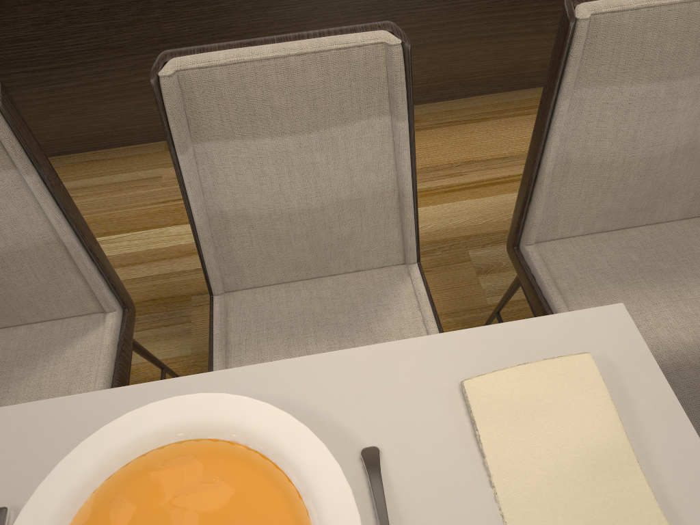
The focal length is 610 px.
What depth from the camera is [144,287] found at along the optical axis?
1.73 m

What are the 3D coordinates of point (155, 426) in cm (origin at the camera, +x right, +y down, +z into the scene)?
(-19, 19, 60)

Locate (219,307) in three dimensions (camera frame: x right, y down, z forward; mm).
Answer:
(-235, 126, 1091)

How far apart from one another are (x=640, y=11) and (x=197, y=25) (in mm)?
1382

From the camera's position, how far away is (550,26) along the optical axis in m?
2.08

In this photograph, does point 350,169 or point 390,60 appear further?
point 350,169

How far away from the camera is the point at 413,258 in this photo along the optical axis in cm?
112

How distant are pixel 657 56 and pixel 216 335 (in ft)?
2.75

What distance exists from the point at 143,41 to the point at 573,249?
144 centimetres

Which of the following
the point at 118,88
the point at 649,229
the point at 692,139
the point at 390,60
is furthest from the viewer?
the point at 118,88

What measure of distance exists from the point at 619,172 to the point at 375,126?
454 millimetres

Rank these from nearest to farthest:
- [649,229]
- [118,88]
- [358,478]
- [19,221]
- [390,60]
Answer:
[358,478] → [390,60] → [19,221] → [649,229] → [118,88]

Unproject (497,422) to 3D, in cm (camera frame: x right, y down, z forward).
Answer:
(15, 18, 60)

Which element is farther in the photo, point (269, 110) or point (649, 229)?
point (649, 229)

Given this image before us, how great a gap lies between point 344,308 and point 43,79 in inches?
56.3

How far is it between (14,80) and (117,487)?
5.72 ft

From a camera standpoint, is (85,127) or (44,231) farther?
(85,127)

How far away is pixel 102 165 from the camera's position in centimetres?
210

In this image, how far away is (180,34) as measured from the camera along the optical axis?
189 centimetres

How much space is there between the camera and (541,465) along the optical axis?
0.57 metres

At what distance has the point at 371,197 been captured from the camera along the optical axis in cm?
103

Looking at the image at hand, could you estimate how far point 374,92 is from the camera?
899 mm

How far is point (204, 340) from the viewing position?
5.25 feet
